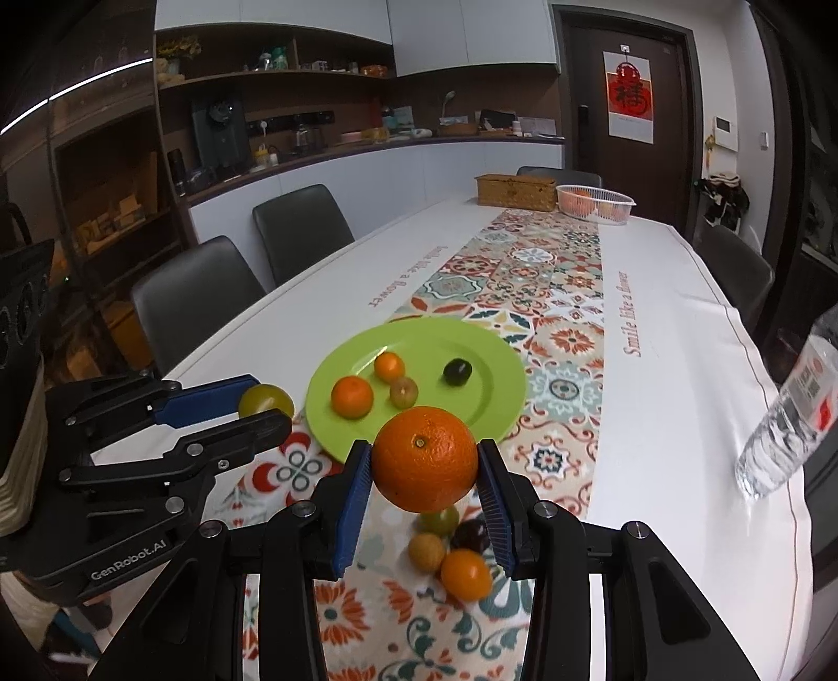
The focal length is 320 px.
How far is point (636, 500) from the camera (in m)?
0.200
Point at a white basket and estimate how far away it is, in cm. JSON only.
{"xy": [592, 204], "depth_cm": 76.7}
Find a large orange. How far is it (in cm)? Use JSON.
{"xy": [423, 450], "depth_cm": 9.8}
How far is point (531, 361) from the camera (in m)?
0.345
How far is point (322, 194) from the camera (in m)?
1.099
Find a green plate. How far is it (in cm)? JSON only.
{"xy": [490, 403], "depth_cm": 28.7}
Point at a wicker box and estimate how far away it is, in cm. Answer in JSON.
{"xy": [528, 192], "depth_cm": 86.7}
